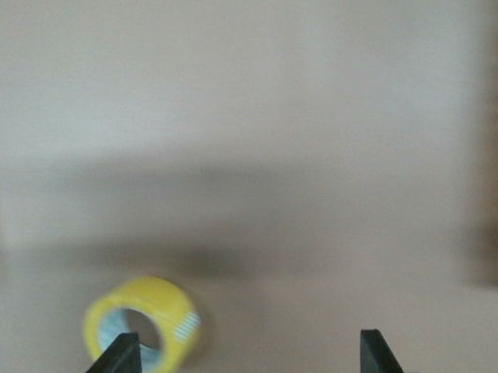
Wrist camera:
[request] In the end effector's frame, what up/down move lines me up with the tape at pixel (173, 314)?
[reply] down by 2.8 inches
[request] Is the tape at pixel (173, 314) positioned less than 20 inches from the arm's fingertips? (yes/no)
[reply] yes
